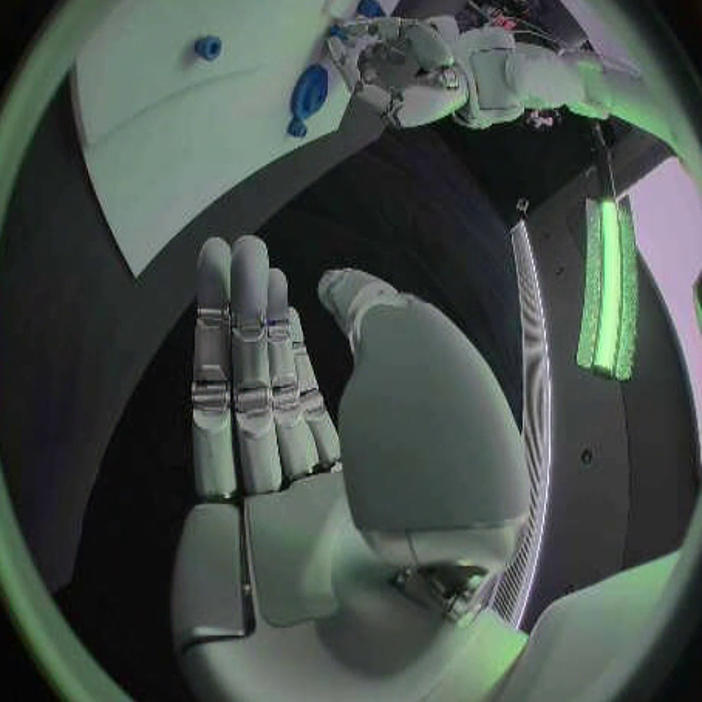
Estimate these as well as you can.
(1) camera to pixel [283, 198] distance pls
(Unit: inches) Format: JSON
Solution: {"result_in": 13.4}
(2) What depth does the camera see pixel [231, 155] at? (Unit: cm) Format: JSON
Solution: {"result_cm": 15.7}
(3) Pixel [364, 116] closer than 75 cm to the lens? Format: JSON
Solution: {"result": true}
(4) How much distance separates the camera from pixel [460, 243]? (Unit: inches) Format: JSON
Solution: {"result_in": 55.6}
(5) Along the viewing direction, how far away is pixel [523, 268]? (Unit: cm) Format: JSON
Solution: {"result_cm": 212.5}
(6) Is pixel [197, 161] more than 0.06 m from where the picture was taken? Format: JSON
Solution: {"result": true}
